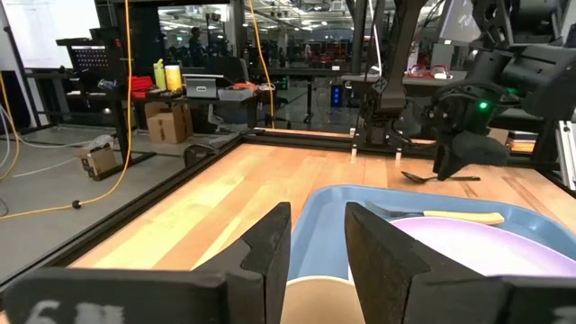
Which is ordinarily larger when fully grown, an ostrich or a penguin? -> A fully grown ostrich is ordinarily larger than a penguin.
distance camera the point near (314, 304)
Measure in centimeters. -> 19 centimetres
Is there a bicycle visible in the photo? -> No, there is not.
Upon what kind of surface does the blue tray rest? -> A light wooden tabletop.
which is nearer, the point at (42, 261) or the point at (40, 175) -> the point at (42, 261)
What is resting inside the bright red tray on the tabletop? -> The tray is blue, not red.
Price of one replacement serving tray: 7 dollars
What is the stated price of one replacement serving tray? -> 7 dollars.
